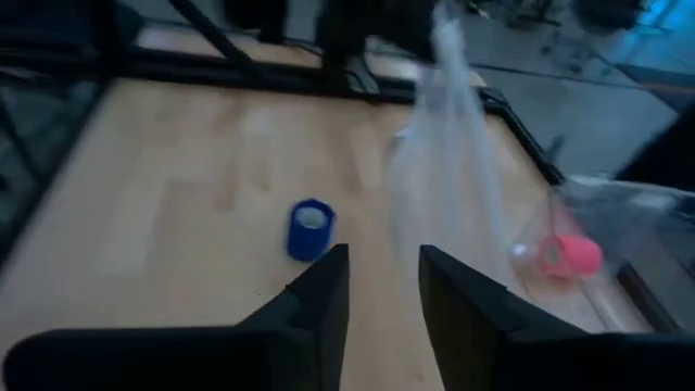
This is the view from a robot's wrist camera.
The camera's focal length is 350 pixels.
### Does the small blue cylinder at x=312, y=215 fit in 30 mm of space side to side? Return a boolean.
false

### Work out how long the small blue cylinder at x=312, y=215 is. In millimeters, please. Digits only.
70

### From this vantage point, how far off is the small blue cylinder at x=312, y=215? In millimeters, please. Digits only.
396

